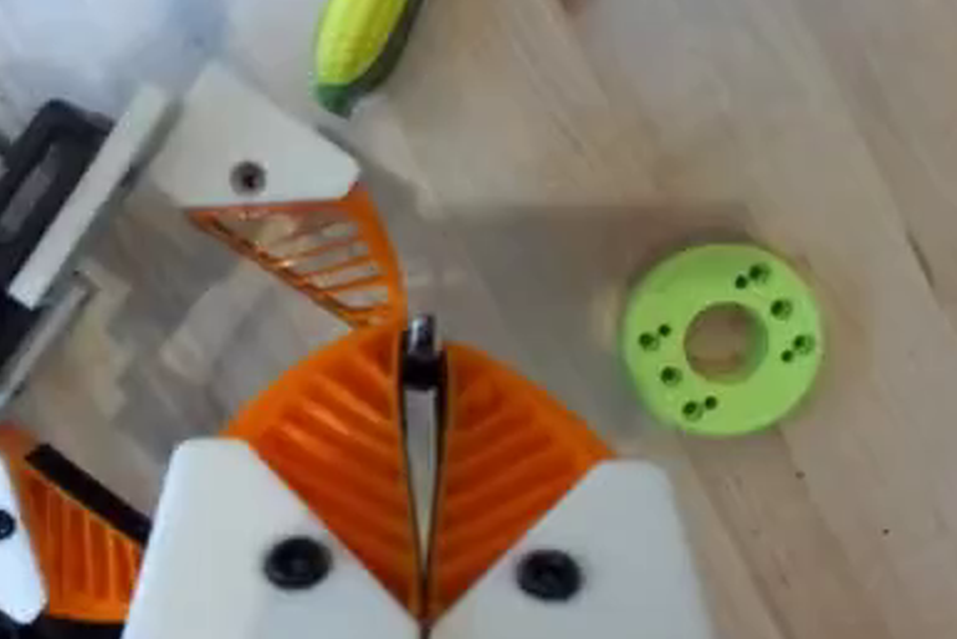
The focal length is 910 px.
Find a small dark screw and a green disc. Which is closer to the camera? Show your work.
Small dark screw: pixel (550, 570), depth ≈ 13.9 cm
Green disc: pixel (732, 401), depth ≈ 41.3 cm
Comparison: 13.9 < 41.3
Closer: small dark screw
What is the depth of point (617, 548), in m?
0.144
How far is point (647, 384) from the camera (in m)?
0.414
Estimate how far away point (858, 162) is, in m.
0.415
